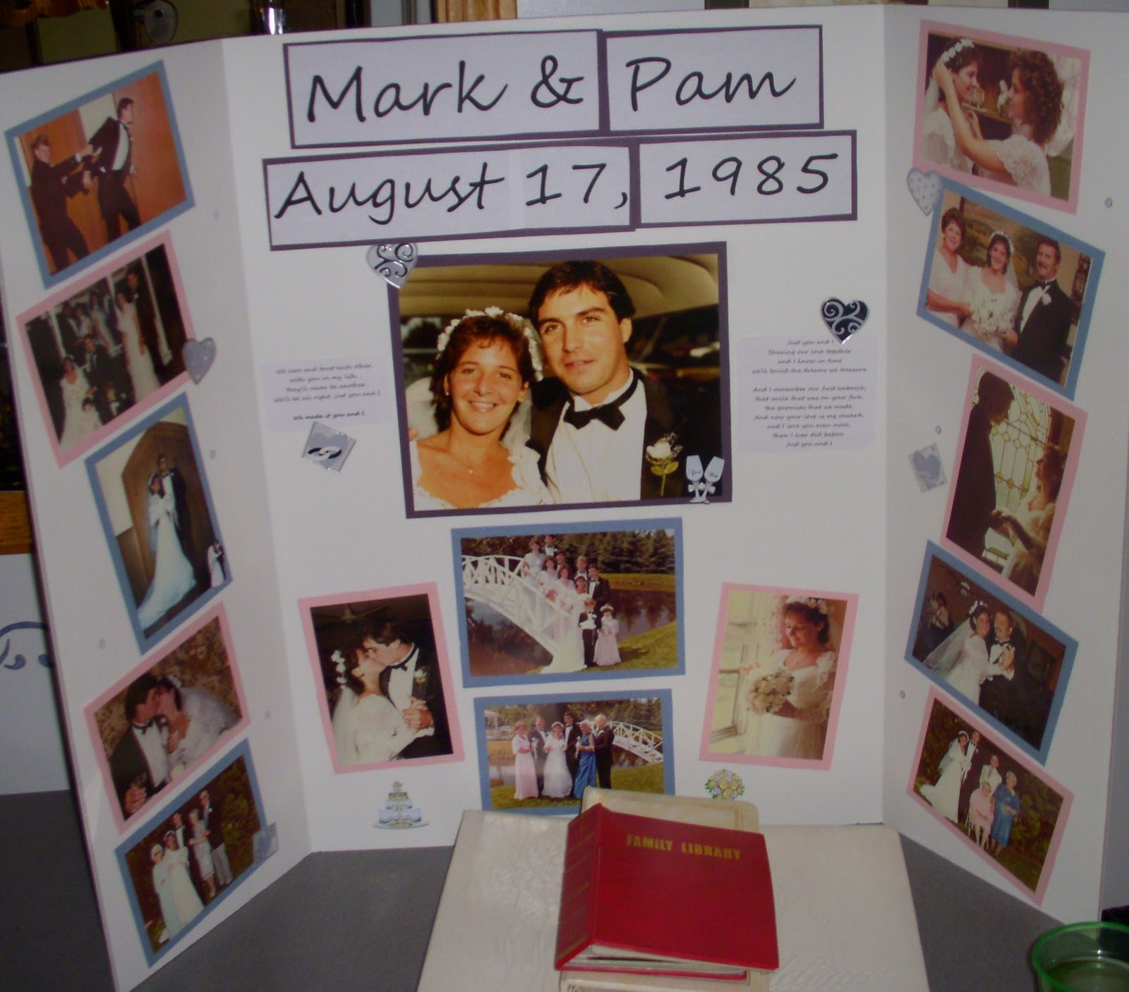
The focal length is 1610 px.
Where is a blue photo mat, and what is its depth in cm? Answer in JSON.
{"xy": [113, 539], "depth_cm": 112.2}
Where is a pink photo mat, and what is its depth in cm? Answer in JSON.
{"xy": [1063, 488], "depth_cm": 112.7}
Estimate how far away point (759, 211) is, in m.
1.214
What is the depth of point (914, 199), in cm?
119.0
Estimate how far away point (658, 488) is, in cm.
126.4
